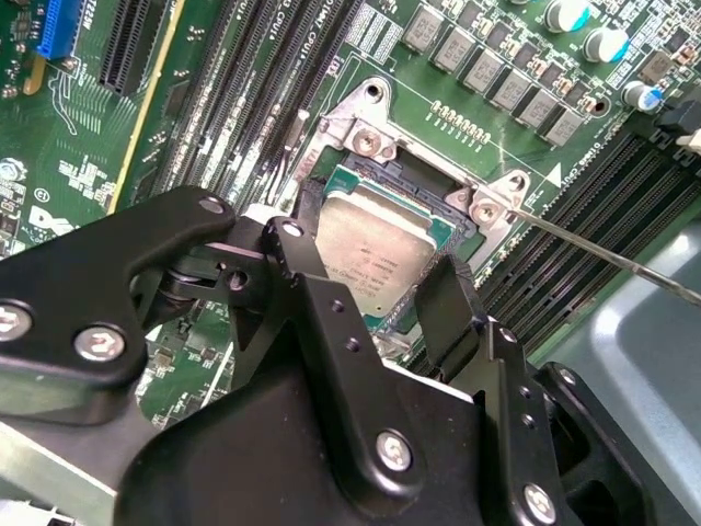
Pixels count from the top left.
Q1. which is deeper the thin metal lever rod at (616, 261) or the surface at (642, 392)
Not visible? Then just say unknown.
A1. the surface at (642, 392)

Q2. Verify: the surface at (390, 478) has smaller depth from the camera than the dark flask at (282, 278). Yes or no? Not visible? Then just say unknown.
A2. unknown

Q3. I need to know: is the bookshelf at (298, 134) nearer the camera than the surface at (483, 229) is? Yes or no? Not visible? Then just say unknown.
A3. unknown

Q4. Would the surface at (549, 199) be more than 6.3 cm from the camera in this shot? Yes or no?
A4. yes

